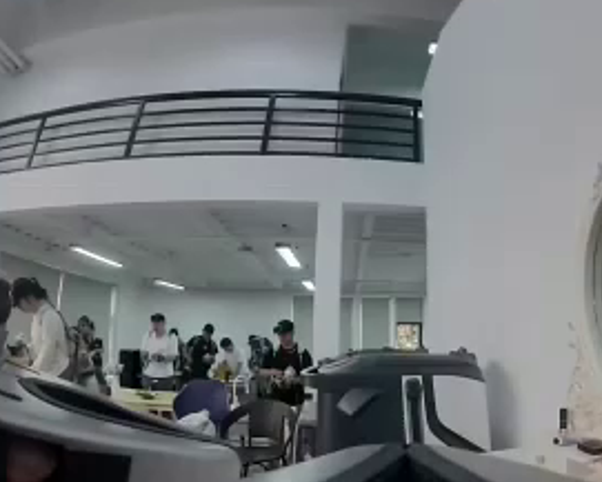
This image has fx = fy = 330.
> which is nearer, the surface at x=278, y=429 or the surface at x=514, y=309
Answer in a sentence.
It looks like the surface at x=514, y=309 is nearer.
> Measure the surface at x=292, y=136 to the surface at x=147, y=478, straight line. I need it in centimetres. Tell me briefly.
Around 348.6 centimeters, point to point.
> Please tell me the depth of the surface at x=316, y=187 as seen from the camera. I need it in centimetres. Answer in a sentence.
It's roughly 302.4 centimeters from the lens.
> Assess if the surface at x=540, y=249 is at a larger distance from the camera than the surface at x=147, y=478. (Y/N)
Y.
